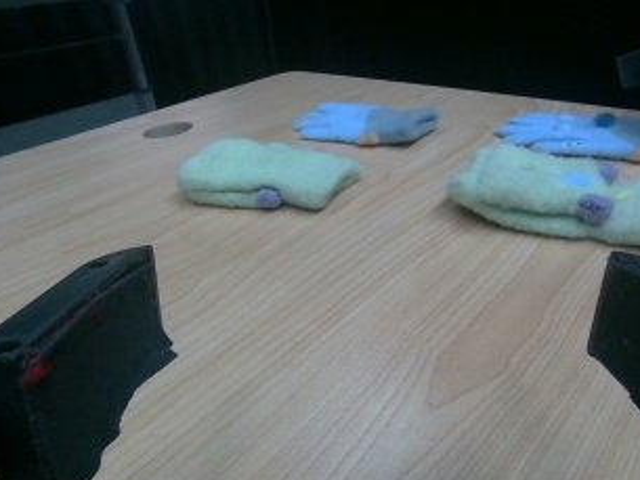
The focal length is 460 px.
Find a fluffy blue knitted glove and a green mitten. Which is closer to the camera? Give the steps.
Fluffy blue knitted glove: pixel (366, 124), depth ≈ 38.6 cm
Green mitten: pixel (246, 172), depth ≈ 29.8 cm
Comparison: 29.8 < 38.6
Closer to the camera: green mitten
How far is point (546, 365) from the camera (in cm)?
16.8
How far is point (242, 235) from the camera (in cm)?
26.8
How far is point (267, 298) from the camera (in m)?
0.215
